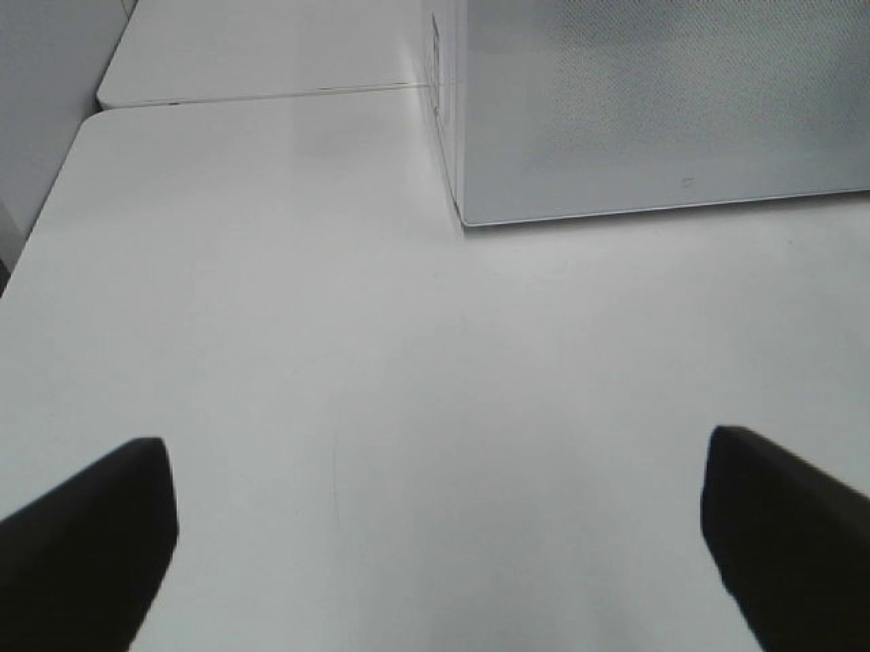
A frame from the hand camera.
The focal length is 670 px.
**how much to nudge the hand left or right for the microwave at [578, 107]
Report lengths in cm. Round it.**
With respect to the gripper tips, the lateral displacement of the microwave is 11 centimeters right.

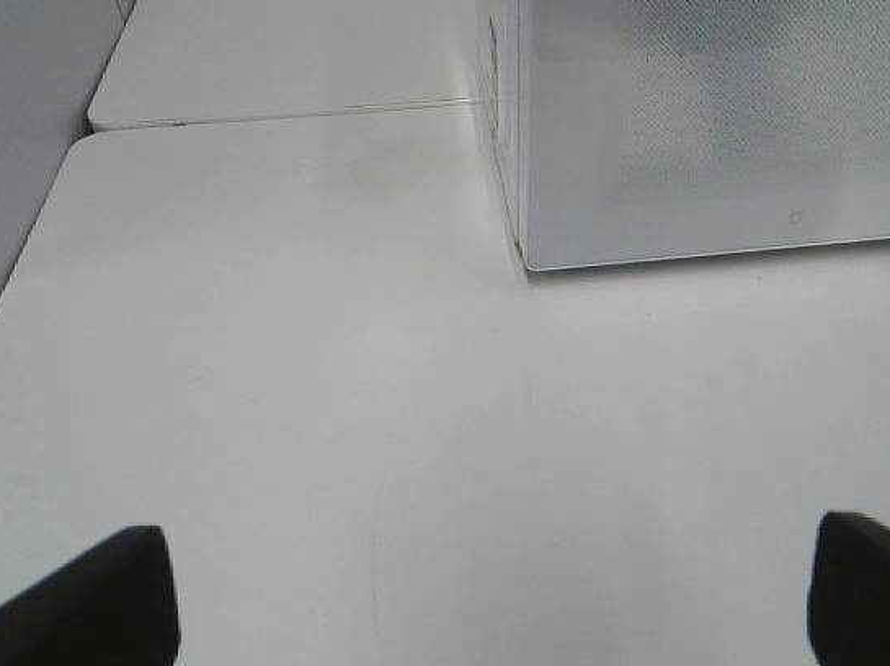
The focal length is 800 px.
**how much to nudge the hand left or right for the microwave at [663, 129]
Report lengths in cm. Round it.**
With respect to the gripper tips, the lateral displacement of the microwave is 11 centimeters right.

